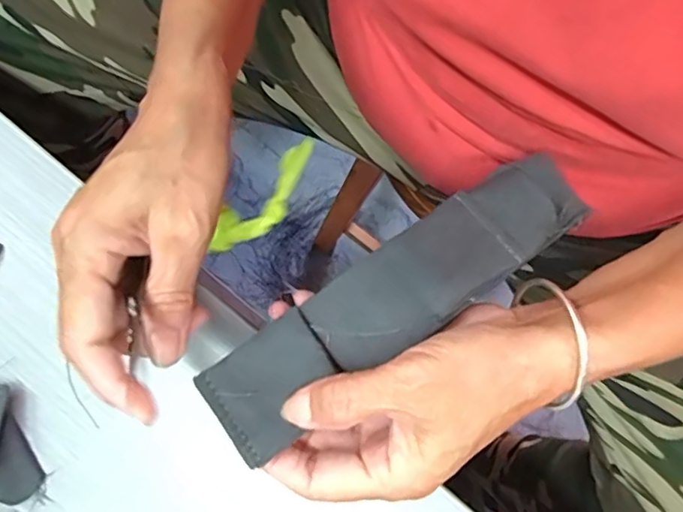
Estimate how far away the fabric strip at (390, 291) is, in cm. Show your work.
Edges: (221, 423), (559, 169)
Real size ~ 19.0 cm
Size in the image = sqrt((559 - 221)**2 + (423 - 169)**2) = 423 px
Focal length ~ 580 px
Distance = focal length * real size / size in the image = 580 * 19.0 / 423 = 26.1 cm
